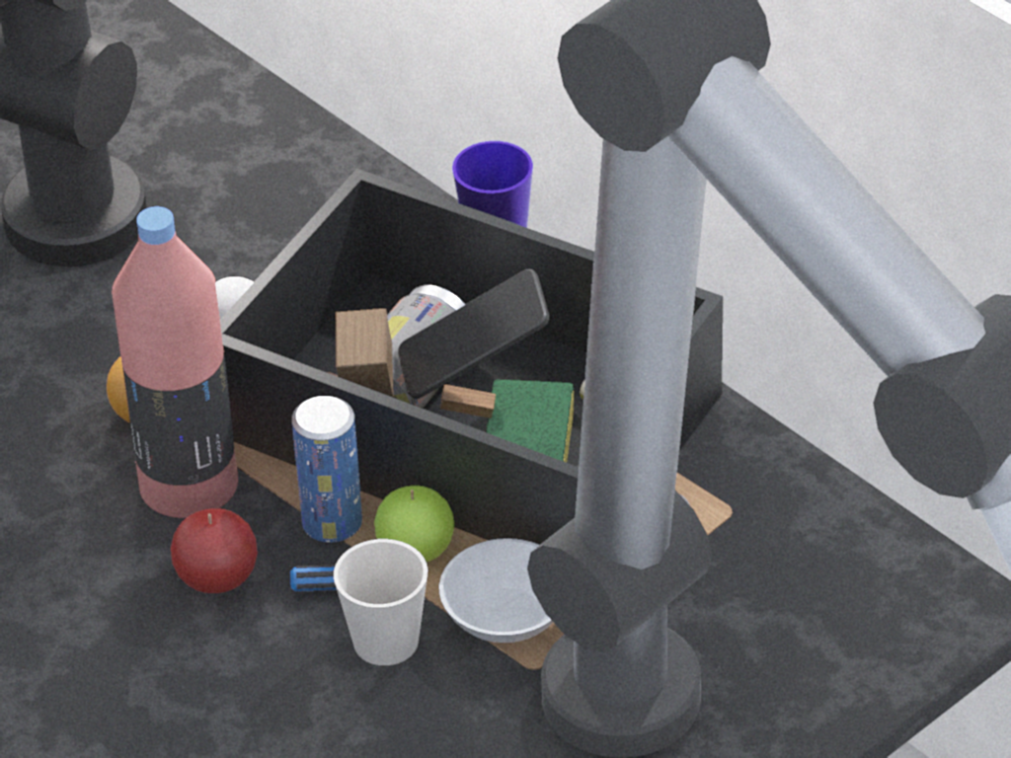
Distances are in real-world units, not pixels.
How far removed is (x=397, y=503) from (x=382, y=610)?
5.58 inches

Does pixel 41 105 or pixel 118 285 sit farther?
pixel 41 105

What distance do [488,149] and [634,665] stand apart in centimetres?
64.3

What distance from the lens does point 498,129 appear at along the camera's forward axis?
12.958 feet

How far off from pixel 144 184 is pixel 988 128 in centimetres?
83.1

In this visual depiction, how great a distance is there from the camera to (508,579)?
124.33 inches

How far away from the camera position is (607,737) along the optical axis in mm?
3001

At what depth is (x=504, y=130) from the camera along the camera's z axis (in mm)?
3941

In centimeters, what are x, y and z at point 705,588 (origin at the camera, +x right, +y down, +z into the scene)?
(17.2, 18.1, 315.7)

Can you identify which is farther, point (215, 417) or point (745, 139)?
point (215, 417)

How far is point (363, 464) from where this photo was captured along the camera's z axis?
3.227 metres

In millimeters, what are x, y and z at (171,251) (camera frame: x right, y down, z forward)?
(-279, -107, 3065)

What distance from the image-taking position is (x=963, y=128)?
3338 millimetres

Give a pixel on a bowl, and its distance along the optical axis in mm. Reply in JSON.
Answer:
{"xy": [494, 591], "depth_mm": 3154}

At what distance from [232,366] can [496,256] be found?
279 millimetres

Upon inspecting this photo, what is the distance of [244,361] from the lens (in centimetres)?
322.1

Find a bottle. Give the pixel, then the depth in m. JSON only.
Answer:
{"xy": [174, 372], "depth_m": 3.116}

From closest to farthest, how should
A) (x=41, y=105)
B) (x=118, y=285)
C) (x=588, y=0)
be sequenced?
(x=118, y=285) → (x=41, y=105) → (x=588, y=0)

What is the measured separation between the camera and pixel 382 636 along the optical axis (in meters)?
3.070
